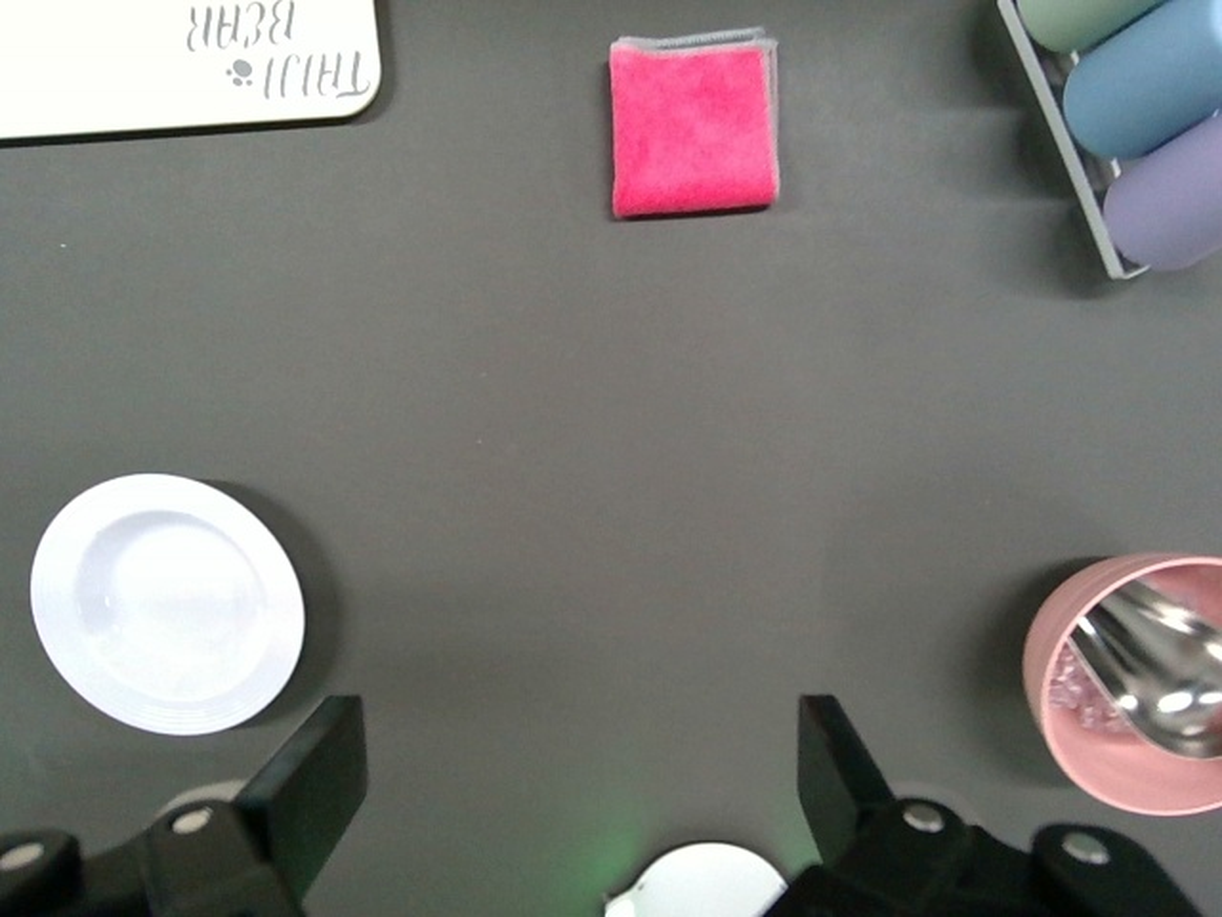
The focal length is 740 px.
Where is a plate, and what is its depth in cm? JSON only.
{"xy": [167, 606], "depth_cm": 61.5}
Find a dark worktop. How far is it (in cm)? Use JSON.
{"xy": [573, 423], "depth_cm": 58.6}
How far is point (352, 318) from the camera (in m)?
0.576
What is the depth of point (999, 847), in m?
0.106
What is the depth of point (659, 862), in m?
0.639
